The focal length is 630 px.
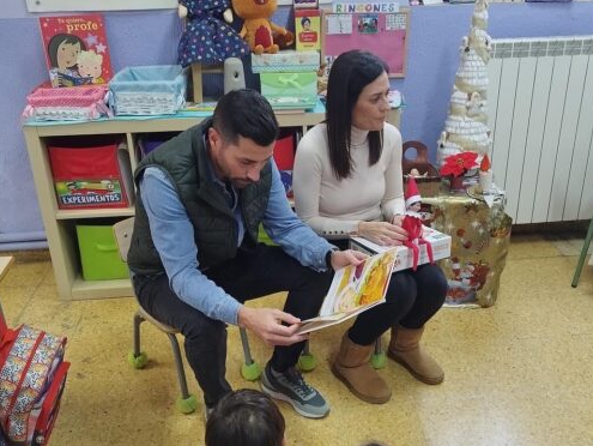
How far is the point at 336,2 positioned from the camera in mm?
2634

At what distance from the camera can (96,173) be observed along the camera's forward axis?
2527 millimetres

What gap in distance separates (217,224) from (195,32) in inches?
42.4

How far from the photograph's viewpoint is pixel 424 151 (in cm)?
265

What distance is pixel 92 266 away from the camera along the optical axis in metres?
2.70

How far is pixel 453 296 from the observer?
2567 millimetres

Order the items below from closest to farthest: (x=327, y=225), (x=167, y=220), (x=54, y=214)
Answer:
(x=167, y=220)
(x=327, y=225)
(x=54, y=214)

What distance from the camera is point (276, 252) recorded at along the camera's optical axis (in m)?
1.97

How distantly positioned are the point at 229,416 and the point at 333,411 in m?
0.92

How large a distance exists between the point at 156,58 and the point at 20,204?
0.91 meters

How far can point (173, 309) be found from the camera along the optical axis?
172 centimetres

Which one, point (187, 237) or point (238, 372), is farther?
point (238, 372)

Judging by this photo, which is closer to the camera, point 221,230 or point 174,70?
point 221,230

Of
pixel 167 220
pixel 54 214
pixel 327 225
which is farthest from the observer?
pixel 54 214

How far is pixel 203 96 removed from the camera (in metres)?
2.67

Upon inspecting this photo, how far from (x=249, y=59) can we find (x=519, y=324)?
1517mm

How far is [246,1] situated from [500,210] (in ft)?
4.15

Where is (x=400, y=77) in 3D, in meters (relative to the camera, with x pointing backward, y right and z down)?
(-2.81, 0.46, -0.64)

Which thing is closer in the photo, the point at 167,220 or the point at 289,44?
the point at 167,220

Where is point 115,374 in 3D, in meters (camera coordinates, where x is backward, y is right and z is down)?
(-2.21, -0.64, 0.54)

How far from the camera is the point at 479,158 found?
254 centimetres

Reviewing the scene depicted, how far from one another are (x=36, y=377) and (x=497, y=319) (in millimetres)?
1722

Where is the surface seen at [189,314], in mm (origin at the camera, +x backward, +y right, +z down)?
(-1691, -287, 247)
